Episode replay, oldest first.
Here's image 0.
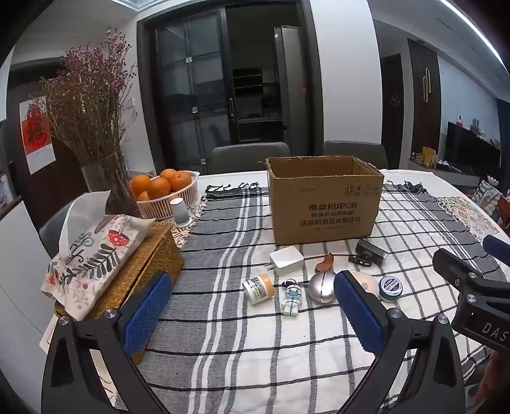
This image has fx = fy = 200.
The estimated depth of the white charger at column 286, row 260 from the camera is 0.344 meters.
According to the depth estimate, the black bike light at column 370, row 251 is 0.329 meters from the camera.
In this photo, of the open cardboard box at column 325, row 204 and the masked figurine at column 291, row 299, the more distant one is the open cardboard box.
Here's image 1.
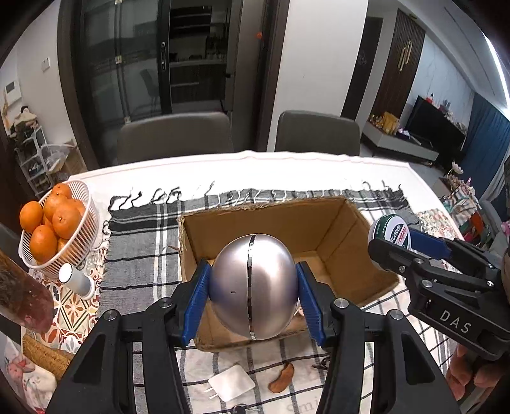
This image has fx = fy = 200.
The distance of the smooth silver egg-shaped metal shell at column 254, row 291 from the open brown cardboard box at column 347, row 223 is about 0.227 meters.
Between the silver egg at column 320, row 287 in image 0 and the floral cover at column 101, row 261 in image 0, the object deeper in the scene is the silver egg.
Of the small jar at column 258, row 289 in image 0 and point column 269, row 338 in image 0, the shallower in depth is point column 269, row 338 in image 0.
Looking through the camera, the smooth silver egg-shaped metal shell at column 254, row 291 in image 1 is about 0.092 meters away.
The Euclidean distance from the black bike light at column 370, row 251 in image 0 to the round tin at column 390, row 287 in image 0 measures 0.089 meters.
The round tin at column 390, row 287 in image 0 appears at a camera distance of 0.256 meters.
